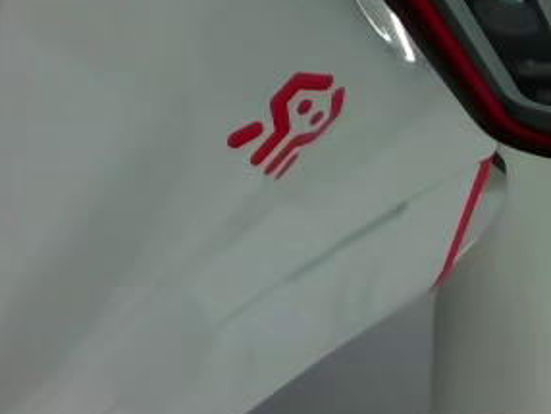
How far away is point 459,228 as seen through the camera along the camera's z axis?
1.376ft

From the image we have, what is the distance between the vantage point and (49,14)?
0.742 ft

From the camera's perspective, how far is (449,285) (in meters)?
0.490

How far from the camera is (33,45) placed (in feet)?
0.749

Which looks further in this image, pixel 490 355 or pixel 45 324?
pixel 490 355

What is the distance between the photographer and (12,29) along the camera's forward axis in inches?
8.81

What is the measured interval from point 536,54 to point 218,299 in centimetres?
11.5

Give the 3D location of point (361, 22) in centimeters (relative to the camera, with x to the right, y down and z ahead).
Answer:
(2.1, -4.4, 27.8)

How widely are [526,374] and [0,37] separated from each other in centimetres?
31.7

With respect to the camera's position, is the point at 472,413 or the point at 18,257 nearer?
the point at 18,257

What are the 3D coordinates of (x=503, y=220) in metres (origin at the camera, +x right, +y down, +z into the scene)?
(0.094, 0.006, 0.474)

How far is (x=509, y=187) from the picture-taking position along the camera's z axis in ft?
1.547

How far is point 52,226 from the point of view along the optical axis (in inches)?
10.27

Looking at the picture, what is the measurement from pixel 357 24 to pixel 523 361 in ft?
0.805

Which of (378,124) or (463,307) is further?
(463,307)

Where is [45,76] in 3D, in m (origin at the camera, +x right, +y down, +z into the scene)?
(-0.045, -0.026, 0.234)

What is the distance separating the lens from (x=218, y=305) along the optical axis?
13.08 inches

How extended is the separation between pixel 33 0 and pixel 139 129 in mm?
44

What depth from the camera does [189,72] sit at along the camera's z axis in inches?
10.04

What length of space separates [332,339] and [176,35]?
0.184 meters
